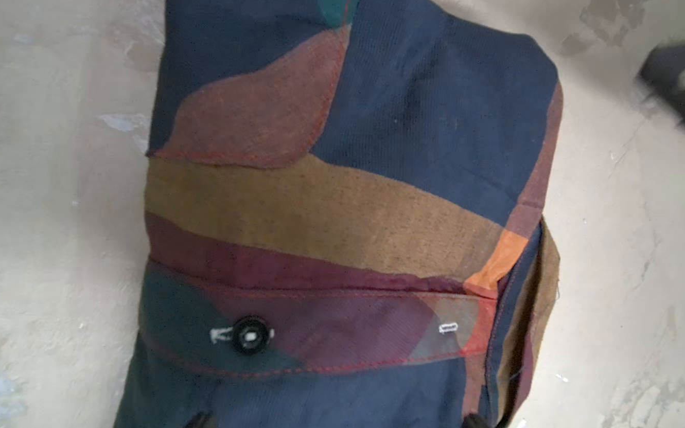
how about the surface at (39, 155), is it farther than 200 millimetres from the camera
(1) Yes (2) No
2

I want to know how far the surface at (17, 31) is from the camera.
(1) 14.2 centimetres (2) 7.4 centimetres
1

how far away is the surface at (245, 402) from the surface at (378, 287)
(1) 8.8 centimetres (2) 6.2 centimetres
2

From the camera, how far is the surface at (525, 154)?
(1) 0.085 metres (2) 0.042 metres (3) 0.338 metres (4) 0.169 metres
4

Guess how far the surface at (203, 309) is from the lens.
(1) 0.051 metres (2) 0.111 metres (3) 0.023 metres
2

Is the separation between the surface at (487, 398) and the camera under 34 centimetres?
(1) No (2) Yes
2

